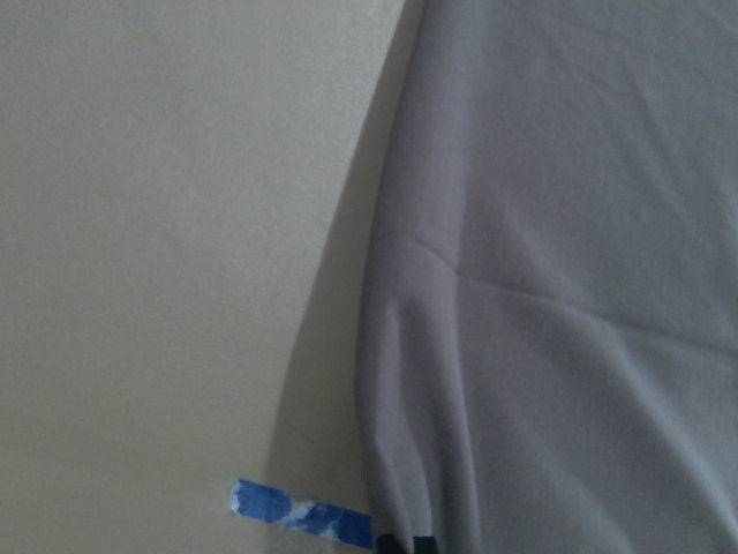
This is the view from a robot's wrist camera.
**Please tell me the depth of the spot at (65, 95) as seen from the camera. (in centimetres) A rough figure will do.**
~15 cm

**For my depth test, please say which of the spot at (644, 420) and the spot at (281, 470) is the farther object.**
the spot at (644, 420)

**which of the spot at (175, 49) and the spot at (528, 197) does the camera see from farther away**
the spot at (528, 197)

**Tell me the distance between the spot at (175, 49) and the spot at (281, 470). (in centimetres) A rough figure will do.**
~14 cm

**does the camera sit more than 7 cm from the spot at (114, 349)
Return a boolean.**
true

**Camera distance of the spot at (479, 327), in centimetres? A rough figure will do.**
~20 cm

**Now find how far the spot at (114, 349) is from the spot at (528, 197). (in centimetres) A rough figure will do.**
~16 cm

